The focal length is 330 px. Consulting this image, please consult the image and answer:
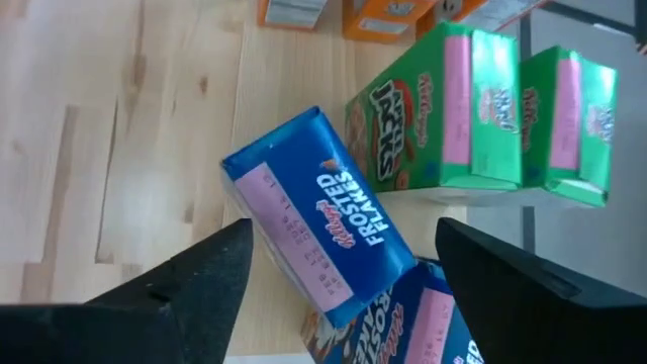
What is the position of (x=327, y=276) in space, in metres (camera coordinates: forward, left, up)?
(0.111, -0.002, -0.033)

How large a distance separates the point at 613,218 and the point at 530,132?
2.098m

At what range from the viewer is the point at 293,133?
113mm

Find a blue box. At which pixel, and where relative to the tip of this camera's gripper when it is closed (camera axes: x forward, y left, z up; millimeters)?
(318, 228), offset (1, 12, 2)

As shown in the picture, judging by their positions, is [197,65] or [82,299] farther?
[197,65]

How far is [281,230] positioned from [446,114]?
0.273 feet

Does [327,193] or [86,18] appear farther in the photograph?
[86,18]

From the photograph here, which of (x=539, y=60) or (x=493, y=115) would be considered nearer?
(x=493, y=115)

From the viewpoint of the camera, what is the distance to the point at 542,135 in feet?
0.514

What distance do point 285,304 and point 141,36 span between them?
321 mm

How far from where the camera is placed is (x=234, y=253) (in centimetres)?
8.7

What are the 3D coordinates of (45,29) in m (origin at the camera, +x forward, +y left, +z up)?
(0.328, 0.278, 0.151)

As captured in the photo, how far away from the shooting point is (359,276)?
112mm

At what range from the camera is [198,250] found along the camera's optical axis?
0.080 metres

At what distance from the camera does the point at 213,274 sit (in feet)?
0.247

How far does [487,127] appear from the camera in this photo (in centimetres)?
13.8

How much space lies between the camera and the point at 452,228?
9.7cm

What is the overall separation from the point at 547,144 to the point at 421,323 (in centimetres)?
10.3
